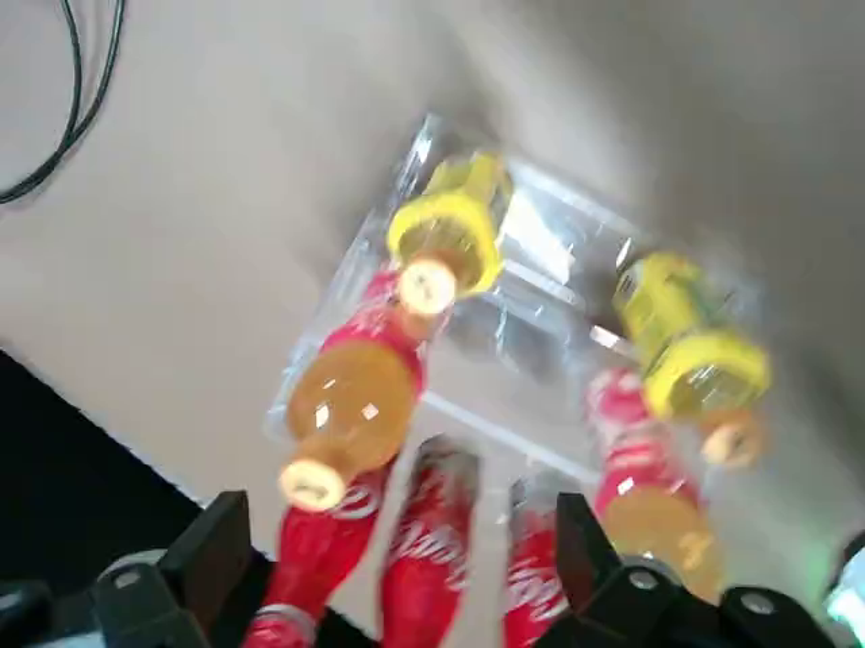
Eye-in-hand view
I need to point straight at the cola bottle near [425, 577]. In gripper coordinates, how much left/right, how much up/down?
0.001 m to the right and 0.102 m down
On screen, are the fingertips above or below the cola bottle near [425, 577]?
Above
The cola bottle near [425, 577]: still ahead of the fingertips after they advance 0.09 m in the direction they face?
Yes
